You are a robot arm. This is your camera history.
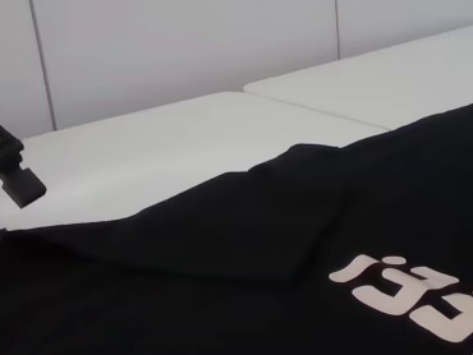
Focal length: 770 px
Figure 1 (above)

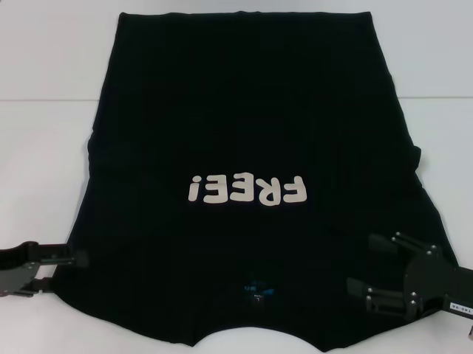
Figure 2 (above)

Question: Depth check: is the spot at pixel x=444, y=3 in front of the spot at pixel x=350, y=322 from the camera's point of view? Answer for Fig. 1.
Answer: no

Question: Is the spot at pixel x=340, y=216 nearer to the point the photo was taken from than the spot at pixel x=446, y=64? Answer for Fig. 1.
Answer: yes

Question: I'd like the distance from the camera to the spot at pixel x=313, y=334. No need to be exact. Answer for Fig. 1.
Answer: The depth is 39 centimetres.

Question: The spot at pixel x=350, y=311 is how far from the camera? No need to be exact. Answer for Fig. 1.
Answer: The camera is 41 centimetres from the spot at pixel x=350, y=311.

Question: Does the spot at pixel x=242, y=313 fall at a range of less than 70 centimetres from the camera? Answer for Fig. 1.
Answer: yes

